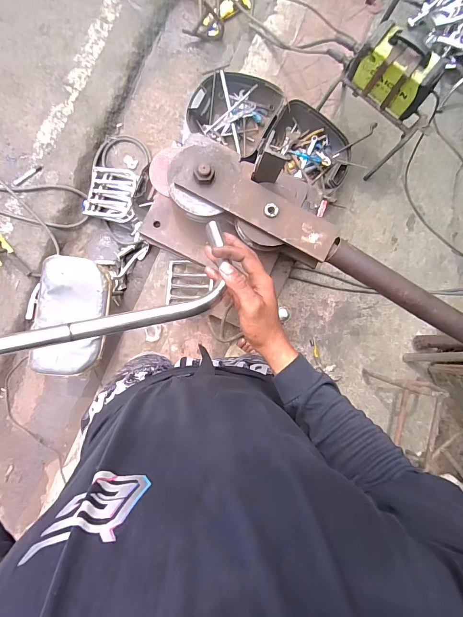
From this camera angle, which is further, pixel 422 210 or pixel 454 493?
pixel 422 210

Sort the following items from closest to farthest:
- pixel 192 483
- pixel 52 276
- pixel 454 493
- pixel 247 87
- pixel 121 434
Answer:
1. pixel 192 483
2. pixel 121 434
3. pixel 454 493
4. pixel 52 276
5. pixel 247 87

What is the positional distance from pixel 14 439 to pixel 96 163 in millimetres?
1386

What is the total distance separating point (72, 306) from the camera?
1311 millimetres

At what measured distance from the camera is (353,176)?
5.281 feet

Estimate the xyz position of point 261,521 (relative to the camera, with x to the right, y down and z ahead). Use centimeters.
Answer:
(1.8, 12.5, 19.2)

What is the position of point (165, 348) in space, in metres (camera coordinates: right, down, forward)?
(-0.299, 0.184, 1.494)

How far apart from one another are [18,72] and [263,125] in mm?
1198

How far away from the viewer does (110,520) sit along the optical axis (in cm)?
20.0

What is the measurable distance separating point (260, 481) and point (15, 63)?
2138 millimetres

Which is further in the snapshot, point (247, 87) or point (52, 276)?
point (247, 87)

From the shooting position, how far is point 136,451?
0.267 m

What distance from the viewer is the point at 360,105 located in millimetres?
1604

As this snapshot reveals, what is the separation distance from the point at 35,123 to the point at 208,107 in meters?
0.833

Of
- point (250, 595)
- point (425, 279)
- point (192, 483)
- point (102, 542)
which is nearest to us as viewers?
point (250, 595)

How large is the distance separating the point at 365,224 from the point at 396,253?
0.203 meters

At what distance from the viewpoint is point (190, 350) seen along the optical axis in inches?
58.85

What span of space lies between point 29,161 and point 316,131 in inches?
53.13

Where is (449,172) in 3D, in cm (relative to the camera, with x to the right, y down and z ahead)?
(108.8, -67.7, 163.9)

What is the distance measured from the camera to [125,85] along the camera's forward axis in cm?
165.0

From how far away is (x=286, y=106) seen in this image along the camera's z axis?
4.692 ft

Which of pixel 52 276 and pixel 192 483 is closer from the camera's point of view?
pixel 192 483

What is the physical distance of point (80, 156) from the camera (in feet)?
5.212
